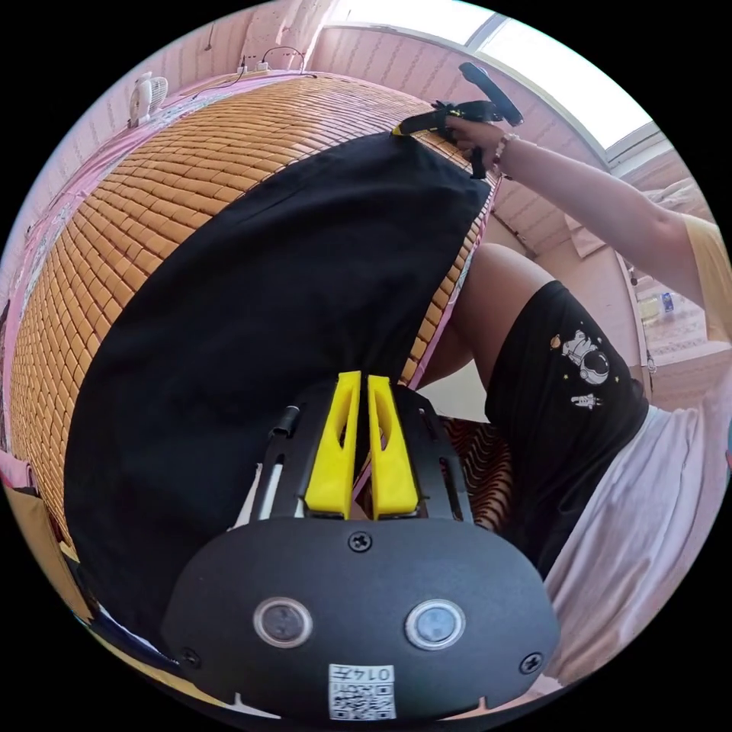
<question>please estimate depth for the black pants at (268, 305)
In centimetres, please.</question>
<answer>16.4 cm.</answer>
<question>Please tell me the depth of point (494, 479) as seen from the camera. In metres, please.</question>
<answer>0.246 m.</answer>
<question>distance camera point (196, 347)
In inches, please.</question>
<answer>5.7 in.</answer>
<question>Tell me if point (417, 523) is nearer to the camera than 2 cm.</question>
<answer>No.</answer>
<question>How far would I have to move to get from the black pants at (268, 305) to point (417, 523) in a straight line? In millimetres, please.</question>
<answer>179 mm.</answer>
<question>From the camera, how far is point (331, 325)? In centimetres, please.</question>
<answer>17.8 cm.</answer>
